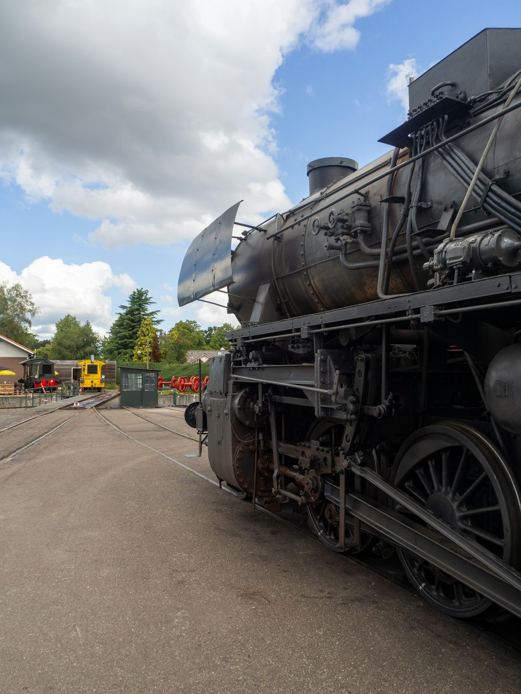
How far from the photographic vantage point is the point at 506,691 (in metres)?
2.73

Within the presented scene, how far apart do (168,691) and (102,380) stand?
48443 mm

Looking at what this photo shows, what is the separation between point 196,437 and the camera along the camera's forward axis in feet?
46.7

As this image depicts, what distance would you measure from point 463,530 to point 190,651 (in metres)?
1.95

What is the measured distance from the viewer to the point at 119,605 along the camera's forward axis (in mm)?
3830

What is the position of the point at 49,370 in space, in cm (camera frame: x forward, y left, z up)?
(4253, 1822, -203)

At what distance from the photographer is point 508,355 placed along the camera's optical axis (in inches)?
110

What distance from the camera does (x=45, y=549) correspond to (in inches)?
201

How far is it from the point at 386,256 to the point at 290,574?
2.90 meters

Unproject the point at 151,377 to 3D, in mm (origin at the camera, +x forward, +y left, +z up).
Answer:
(28469, 6285, -1748)

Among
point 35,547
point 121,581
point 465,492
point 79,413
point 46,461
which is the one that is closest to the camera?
point 465,492

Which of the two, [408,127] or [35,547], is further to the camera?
[35,547]

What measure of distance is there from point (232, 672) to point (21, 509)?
483 centimetres

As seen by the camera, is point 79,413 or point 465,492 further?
point 79,413

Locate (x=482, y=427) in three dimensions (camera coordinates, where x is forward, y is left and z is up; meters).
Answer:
(3.39, -1.53, -0.55)

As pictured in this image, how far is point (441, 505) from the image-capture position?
3.45 metres

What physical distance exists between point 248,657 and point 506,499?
1.88 meters

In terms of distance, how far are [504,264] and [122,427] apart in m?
16.4

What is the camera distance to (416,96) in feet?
12.7

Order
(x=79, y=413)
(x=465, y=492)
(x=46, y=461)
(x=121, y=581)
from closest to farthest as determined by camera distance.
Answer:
(x=465, y=492)
(x=121, y=581)
(x=46, y=461)
(x=79, y=413)

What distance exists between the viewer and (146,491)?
25.2 feet

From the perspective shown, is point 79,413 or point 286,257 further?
point 79,413

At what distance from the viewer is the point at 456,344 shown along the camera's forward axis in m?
3.14
